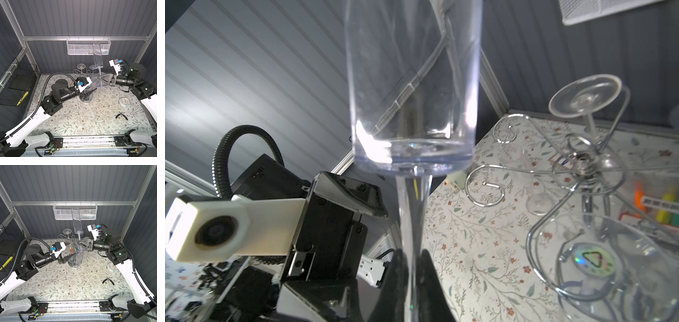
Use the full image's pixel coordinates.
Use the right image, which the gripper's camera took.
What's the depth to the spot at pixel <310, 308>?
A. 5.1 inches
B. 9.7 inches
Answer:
A
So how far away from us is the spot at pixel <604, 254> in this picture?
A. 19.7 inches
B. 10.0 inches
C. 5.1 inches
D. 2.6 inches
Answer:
C
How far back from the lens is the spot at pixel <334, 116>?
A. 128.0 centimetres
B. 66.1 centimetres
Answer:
B
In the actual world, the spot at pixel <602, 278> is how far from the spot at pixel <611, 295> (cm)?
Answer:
0.9 centimetres
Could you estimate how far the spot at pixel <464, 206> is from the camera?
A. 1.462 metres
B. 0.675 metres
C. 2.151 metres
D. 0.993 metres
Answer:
B
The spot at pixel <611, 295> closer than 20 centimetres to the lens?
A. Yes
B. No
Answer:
A
